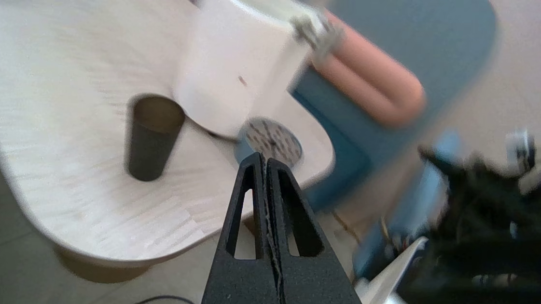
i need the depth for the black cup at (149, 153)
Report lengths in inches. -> 17.3 in
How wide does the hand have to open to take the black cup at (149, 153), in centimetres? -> 6.7 cm
